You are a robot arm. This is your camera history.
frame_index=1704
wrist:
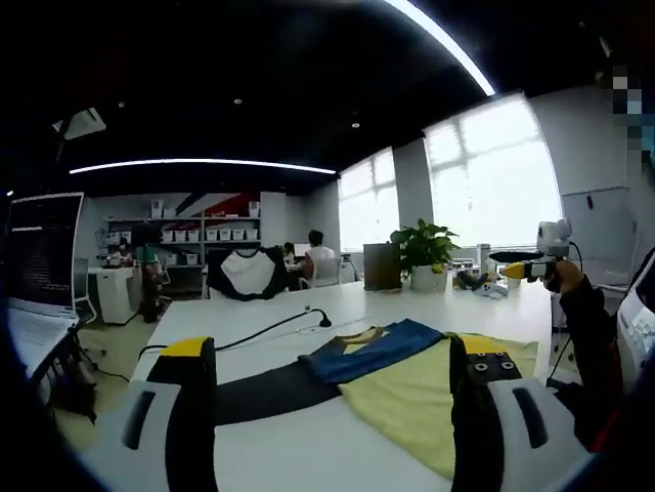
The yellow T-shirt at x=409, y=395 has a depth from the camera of 25.7 centimeters.
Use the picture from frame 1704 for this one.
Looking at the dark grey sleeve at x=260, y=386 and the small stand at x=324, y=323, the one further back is the small stand.
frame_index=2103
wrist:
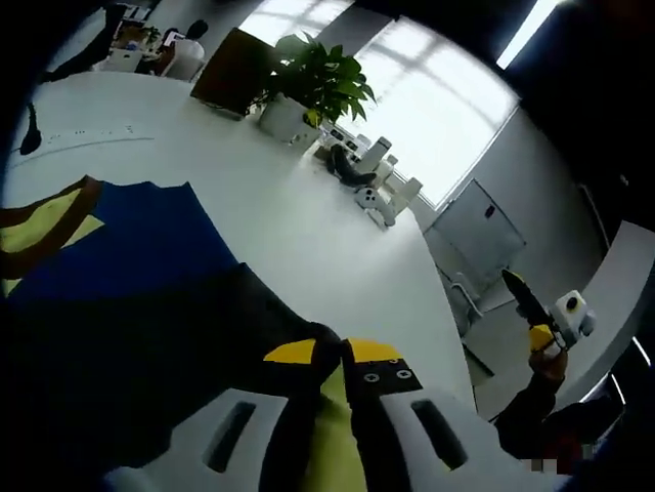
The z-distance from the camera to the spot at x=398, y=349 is 21.1 centimeters.
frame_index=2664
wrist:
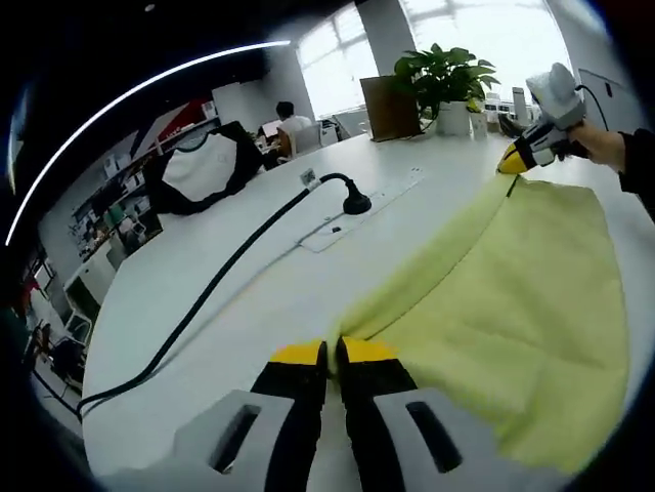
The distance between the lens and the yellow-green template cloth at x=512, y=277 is 11.3 centimeters.
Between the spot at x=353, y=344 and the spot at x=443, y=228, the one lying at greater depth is the spot at x=443, y=228.
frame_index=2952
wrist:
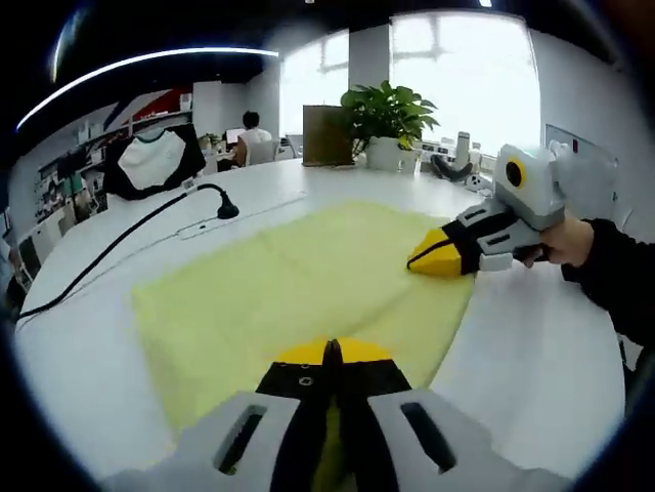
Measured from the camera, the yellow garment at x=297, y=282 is 17.2 centimeters away.
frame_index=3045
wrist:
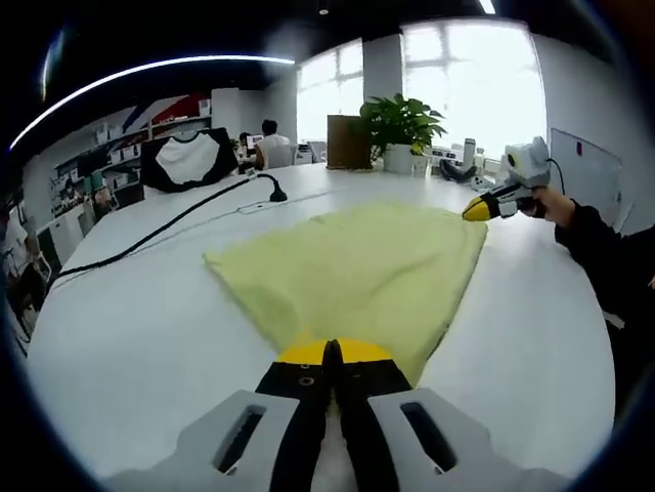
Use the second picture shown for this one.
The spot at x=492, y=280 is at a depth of 168.8 centimeters.
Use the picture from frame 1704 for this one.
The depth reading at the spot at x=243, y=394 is 26.4 centimeters.
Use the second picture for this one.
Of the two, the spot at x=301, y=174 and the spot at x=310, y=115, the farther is the spot at x=310, y=115.
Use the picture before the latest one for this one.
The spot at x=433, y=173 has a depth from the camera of 75.9 centimeters.
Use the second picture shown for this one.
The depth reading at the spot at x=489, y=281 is 170.2 centimeters.
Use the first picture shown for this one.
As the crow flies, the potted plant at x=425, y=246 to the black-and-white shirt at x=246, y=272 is 96.9 centimeters.
